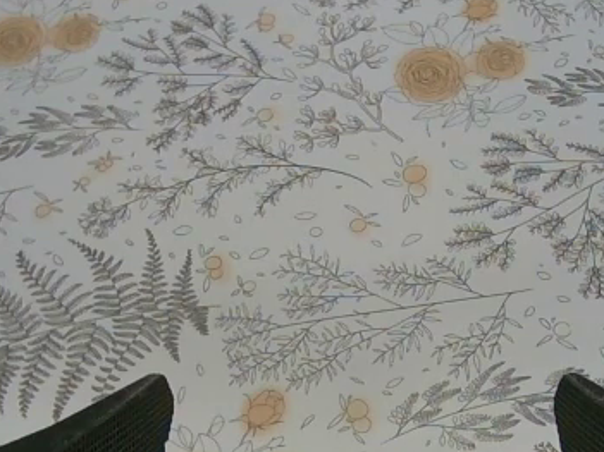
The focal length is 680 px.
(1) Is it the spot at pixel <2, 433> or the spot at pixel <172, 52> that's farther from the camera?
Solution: The spot at pixel <172, 52> is farther.
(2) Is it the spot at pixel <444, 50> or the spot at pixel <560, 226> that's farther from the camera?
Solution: The spot at pixel <444, 50> is farther.
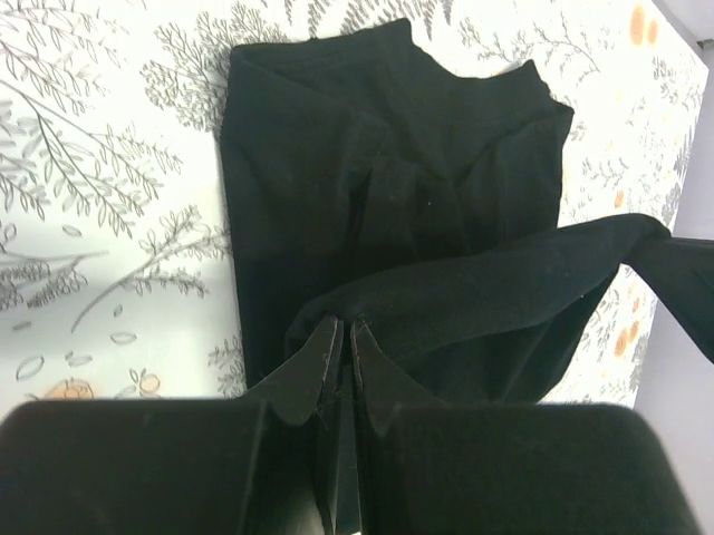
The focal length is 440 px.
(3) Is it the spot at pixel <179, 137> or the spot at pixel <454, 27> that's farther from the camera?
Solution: The spot at pixel <454, 27> is farther.
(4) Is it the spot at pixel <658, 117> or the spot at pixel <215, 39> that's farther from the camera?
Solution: The spot at pixel <658, 117> is farther.
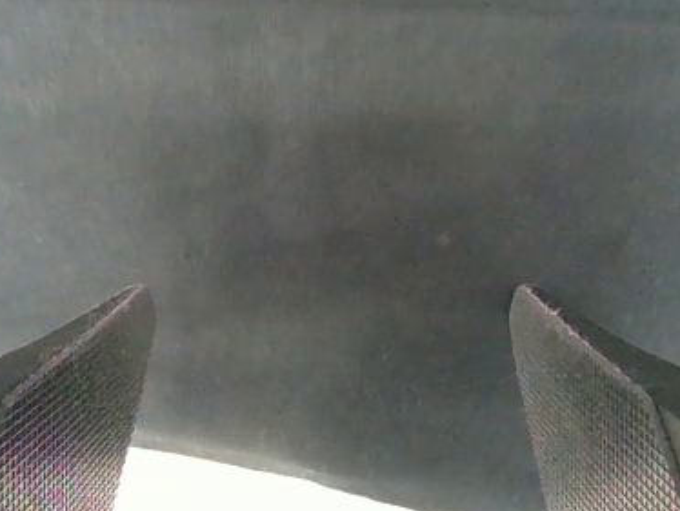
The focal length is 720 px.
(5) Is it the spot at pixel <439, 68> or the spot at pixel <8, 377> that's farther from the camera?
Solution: The spot at pixel <439, 68> is farther.
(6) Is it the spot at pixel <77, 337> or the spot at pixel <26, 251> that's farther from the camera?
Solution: The spot at pixel <26, 251> is farther.
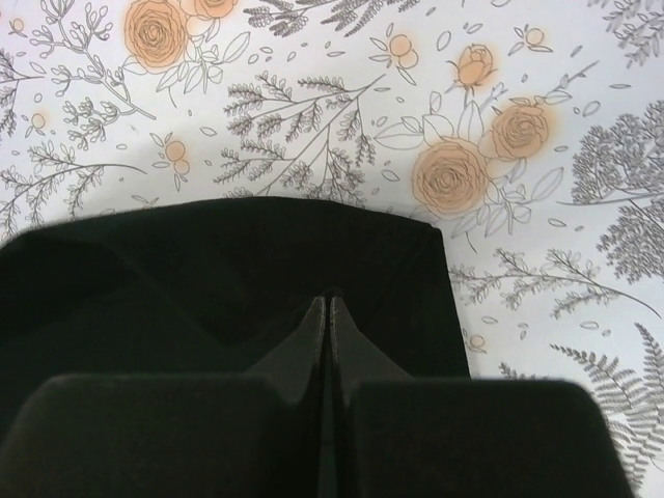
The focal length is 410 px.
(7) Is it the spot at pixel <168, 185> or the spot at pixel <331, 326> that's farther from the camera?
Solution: The spot at pixel <168, 185> is farther.
